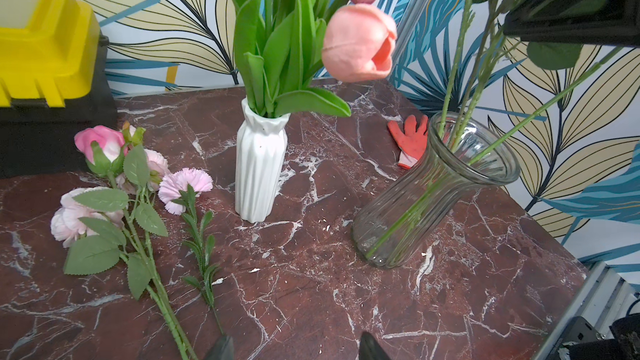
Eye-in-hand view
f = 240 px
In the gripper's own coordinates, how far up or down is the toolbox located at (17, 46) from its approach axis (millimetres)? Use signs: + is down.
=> -111
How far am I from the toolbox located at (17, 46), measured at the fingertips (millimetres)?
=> 361
